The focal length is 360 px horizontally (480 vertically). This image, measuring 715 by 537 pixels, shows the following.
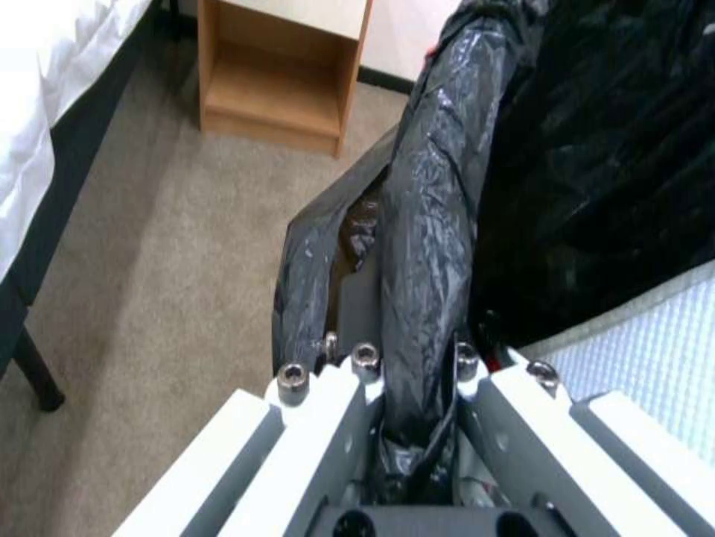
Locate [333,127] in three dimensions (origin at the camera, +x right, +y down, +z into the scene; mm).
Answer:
(-67, -296, 1055)

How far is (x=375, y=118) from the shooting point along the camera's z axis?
1.270 m

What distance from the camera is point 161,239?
0.770 metres

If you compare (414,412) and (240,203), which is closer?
(414,412)

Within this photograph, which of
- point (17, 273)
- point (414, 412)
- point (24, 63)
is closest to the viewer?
point (414, 412)

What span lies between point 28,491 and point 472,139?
27.14 inches

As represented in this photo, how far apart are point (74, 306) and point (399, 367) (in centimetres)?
75.7

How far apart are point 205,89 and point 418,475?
0.999 metres

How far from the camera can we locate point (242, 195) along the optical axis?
904 millimetres

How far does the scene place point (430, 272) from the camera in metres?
0.098

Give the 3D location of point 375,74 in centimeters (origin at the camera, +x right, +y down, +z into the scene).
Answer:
(7.2, -52.7, 135.8)

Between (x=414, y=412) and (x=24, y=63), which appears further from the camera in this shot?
(x=24, y=63)

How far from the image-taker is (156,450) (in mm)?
577

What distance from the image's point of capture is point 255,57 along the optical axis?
1107 millimetres

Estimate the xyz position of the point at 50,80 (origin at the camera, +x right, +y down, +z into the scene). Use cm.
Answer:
(-28.5, -12.7, 33.8)

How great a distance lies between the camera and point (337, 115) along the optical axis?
3.552 feet

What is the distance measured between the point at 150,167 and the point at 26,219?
0.597m

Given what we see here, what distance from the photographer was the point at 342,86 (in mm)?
1062

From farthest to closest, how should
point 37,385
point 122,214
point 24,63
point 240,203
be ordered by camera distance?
point 240,203, point 122,214, point 37,385, point 24,63

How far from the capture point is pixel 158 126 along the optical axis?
3.039 ft

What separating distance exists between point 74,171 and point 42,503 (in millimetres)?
354

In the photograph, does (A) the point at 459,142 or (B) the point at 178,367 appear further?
(B) the point at 178,367

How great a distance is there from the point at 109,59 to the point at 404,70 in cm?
109.7
